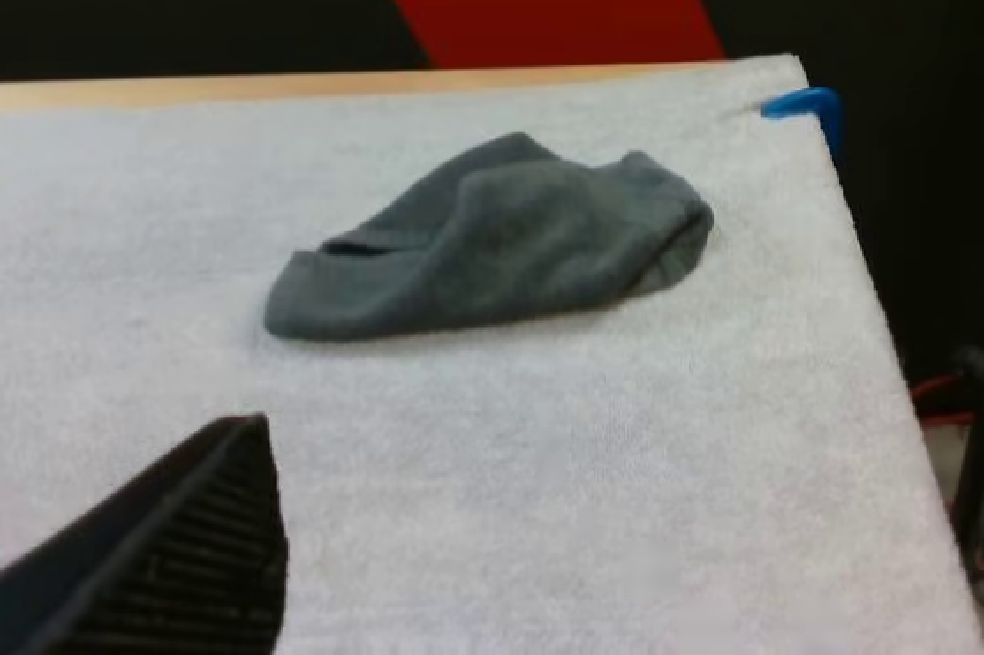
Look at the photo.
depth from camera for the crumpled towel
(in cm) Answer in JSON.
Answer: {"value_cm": 57.6}
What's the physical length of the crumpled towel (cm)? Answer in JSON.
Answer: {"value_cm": 23.2}
